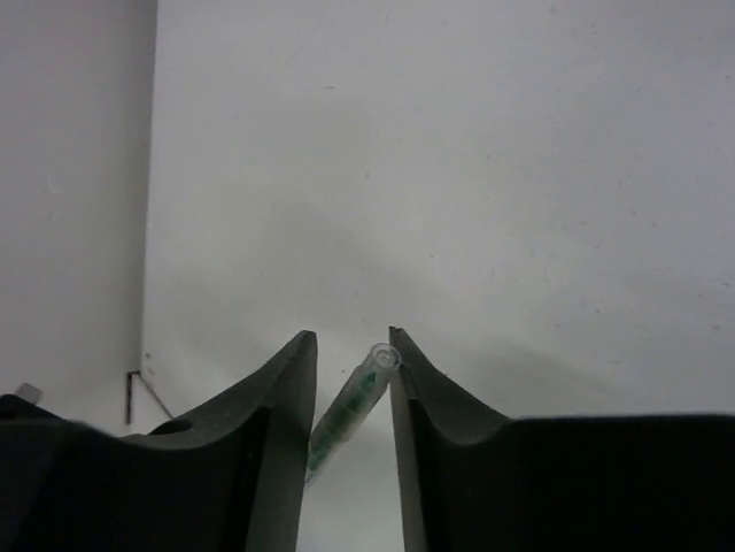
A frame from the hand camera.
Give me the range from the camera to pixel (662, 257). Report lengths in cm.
It's roughly 19.0 cm from the lens.

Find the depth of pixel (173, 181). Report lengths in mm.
572 mm from the camera.

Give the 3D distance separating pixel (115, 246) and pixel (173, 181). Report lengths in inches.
7.4 in or so.

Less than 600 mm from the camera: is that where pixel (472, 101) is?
Yes

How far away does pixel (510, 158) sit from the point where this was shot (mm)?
Depth: 238 mm.

